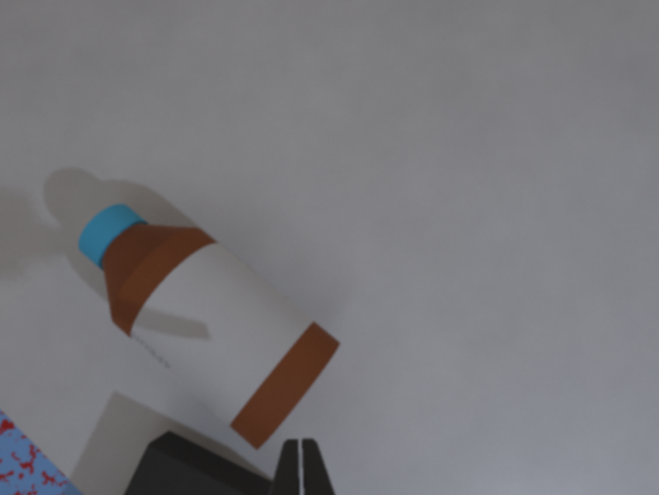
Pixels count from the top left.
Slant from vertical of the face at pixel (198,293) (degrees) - 76 degrees
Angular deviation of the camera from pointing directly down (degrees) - 13 degrees
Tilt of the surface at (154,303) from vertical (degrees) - 76 degrees
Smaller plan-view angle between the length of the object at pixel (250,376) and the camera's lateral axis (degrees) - 38 degrees
